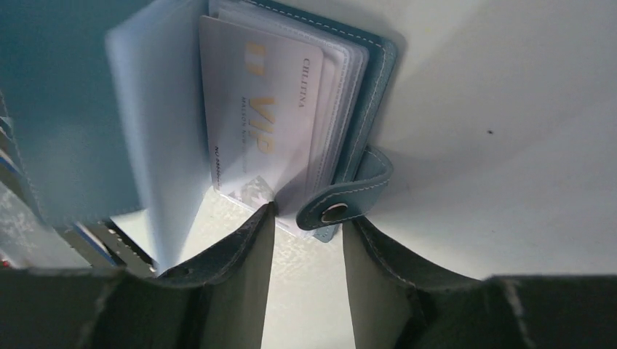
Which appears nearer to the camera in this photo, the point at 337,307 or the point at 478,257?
the point at 478,257

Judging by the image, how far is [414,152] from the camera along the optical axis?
12.0cm

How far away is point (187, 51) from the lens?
115 millimetres

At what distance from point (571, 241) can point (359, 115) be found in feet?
0.288

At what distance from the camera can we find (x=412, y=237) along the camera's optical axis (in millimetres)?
142

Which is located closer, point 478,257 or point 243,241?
point 243,241

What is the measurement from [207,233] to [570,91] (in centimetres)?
21.1

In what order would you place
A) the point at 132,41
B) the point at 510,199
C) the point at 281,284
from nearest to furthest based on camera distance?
the point at 132,41
the point at 510,199
the point at 281,284

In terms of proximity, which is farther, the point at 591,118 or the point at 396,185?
the point at 396,185

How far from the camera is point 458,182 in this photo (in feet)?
0.389

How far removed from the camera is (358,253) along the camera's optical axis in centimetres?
10.0

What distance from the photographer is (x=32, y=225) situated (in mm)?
411

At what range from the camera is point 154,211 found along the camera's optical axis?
0.412 feet

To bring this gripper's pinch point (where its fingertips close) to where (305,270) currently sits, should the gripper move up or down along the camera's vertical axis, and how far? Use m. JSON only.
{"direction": "down", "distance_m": 0.042}

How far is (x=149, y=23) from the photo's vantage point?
0.093m

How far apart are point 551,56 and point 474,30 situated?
22 mm

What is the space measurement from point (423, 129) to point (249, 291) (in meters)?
0.081

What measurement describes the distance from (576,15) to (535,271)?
0.093 metres

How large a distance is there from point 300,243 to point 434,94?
0.367 feet

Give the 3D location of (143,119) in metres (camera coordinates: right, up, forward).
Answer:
(-0.055, 0.018, 0.102)

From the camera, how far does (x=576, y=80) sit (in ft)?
0.286

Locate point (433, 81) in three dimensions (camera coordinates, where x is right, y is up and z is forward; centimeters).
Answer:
(4.1, 3.1, 10.4)

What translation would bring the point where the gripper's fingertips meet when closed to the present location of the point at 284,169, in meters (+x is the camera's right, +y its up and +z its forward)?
(-0.010, 0.019, -0.017)

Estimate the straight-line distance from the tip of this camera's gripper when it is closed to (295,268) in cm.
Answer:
6.3

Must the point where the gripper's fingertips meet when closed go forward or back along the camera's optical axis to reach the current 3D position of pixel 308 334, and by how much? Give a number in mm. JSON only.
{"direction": "forward", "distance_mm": 83}

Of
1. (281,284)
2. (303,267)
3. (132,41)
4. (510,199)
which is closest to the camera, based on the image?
(132,41)

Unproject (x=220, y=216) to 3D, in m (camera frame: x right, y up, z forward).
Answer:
(-0.060, -0.027, 0.205)
